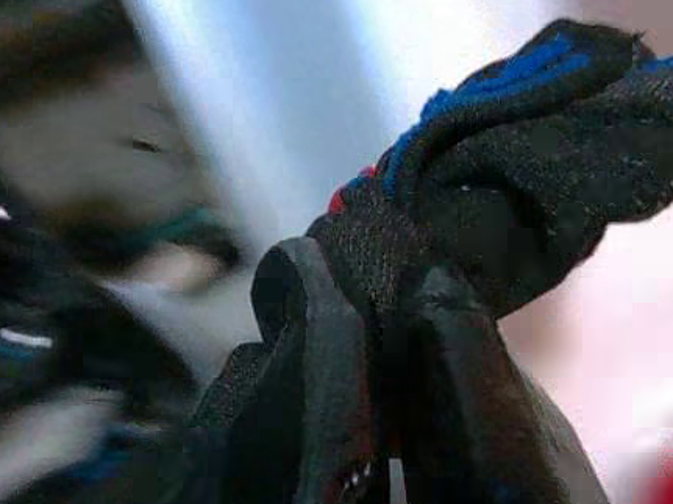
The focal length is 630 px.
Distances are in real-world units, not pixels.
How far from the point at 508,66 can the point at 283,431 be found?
9.0 centimetres

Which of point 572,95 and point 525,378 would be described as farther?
point 572,95

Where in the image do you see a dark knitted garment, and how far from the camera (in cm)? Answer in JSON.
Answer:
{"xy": [537, 159], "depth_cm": 10.7}

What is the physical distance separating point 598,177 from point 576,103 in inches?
0.61

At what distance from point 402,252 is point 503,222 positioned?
2.0 centimetres

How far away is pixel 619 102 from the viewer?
4.27 inches

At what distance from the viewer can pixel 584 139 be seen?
10.8cm

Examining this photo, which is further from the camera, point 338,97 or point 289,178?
point 289,178

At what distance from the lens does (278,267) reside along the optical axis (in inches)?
3.83

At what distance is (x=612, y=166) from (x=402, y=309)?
0.048m

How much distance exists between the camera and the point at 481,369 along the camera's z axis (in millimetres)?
66

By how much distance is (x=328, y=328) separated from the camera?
0.237 ft

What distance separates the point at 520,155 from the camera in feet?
0.353

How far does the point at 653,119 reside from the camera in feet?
0.350

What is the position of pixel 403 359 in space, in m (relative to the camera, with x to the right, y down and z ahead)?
(0.008, 0.013, 0.077)

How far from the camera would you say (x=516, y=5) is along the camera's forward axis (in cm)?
25.8

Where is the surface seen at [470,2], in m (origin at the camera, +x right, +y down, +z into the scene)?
(0.053, -0.099, 0.248)

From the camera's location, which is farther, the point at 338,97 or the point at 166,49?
the point at 166,49
